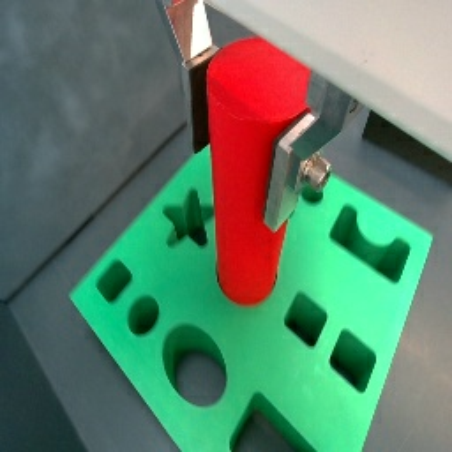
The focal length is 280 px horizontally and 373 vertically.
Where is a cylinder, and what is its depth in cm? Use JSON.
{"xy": [256, 90], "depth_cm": 12.9}
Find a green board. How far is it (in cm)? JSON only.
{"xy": [315, 359], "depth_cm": 20.3}
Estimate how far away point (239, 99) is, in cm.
12.7
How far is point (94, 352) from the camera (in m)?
0.266
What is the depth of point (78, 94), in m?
0.331
